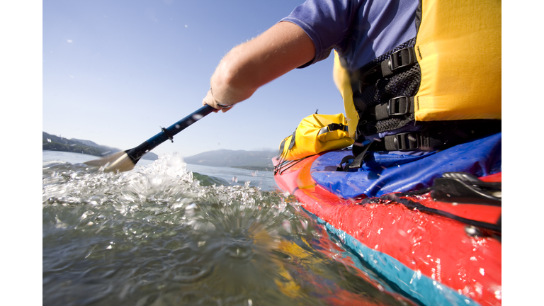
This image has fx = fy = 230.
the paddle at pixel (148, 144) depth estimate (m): 1.27
